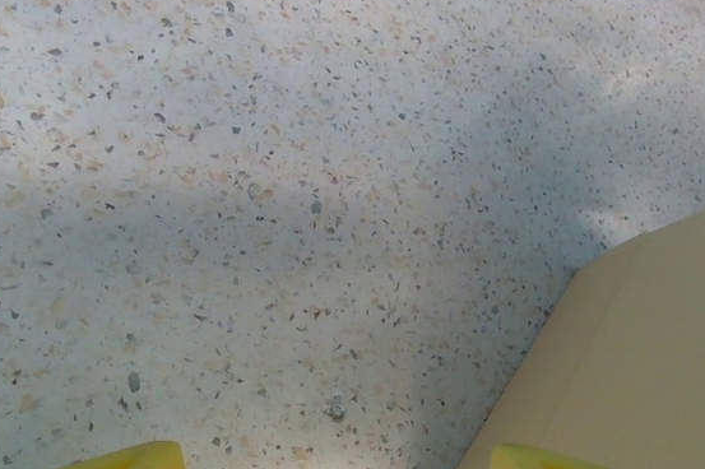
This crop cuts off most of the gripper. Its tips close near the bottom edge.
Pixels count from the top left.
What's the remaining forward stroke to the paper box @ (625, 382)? 2 in
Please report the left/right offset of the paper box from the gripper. 3 in right
